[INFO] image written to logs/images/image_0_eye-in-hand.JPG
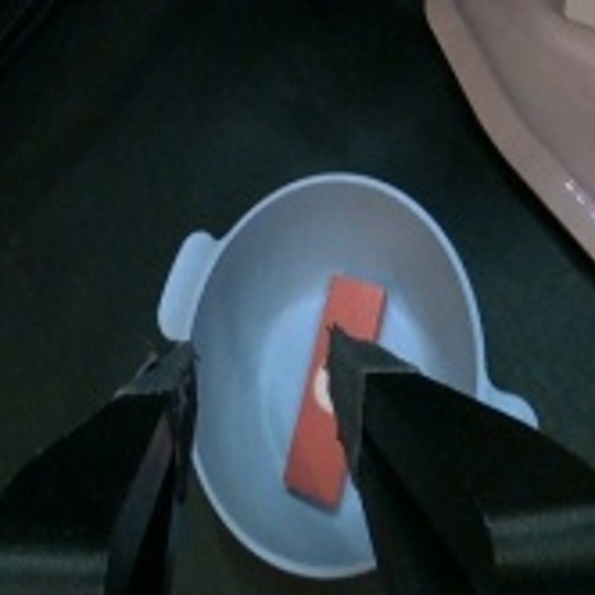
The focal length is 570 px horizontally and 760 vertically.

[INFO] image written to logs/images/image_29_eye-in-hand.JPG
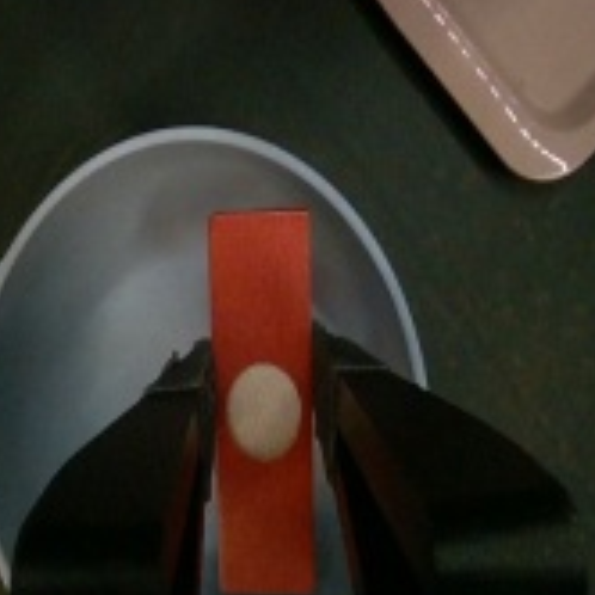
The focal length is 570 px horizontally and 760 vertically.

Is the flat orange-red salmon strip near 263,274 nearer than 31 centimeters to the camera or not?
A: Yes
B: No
A: Yes
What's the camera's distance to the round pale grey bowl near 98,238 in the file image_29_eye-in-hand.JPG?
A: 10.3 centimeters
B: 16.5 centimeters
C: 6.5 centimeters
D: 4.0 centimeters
B: 16.5 centimeters
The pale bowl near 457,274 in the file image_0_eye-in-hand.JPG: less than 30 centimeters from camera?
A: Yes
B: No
A: Yes
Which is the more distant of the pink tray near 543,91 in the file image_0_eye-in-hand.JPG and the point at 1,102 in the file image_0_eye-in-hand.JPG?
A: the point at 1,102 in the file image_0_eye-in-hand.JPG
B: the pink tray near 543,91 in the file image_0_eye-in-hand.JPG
A: the point at 1,102 in the file image_0_eye-in-hand.JPG
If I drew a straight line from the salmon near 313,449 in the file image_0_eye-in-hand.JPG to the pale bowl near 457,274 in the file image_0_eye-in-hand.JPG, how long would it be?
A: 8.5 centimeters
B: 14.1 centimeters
A: 8.5 centimeters
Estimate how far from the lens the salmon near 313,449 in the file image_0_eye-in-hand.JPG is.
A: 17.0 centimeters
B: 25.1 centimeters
B: 25.1 centimeters
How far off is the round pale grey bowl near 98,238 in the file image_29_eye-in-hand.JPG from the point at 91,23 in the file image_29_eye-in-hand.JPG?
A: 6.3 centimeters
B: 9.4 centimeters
A: 6.3 centimeters
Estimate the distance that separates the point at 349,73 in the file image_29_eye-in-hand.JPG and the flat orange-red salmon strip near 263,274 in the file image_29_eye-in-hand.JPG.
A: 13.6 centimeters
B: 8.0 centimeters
B: 8.0 centimeters
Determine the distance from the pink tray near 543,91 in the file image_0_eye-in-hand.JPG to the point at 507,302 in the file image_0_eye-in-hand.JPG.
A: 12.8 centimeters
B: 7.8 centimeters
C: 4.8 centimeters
B: 7.8 centimeters
